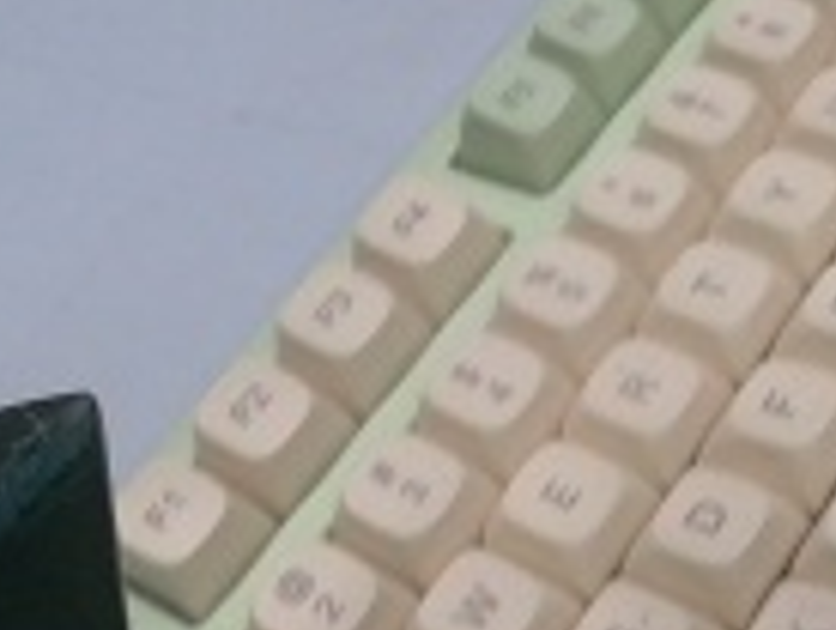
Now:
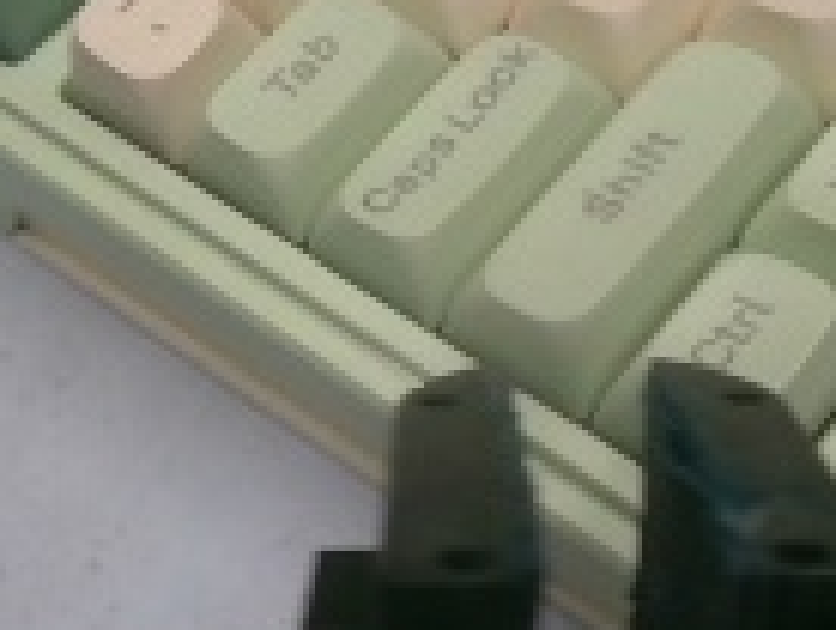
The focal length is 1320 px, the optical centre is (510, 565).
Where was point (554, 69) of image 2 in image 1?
out of view
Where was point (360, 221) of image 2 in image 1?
out of view
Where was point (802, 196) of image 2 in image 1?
out of view
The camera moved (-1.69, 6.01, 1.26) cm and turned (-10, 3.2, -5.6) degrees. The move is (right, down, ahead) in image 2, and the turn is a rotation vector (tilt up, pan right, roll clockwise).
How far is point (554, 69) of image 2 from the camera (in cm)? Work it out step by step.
Same point in image 1: out of view, so can't triangulate
Estimated depth: about 13.4 cm
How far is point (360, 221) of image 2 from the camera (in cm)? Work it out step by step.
Same point in image 1: out of view, so can't triangulate
Estimated depth: about 13.1 cm
